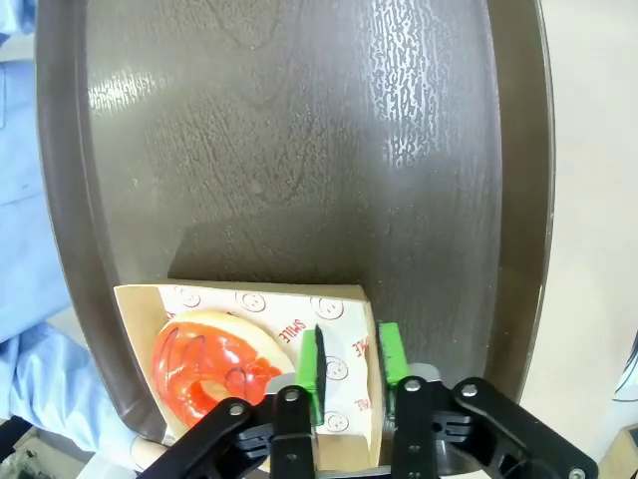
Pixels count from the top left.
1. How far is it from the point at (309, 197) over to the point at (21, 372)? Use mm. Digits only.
436
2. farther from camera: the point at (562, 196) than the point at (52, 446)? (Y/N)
N
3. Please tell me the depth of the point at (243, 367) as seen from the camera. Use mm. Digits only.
157
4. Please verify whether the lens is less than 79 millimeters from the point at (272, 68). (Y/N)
N
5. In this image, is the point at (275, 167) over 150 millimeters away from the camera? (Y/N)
Y
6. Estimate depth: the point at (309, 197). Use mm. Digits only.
188
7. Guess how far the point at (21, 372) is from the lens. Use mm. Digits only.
323
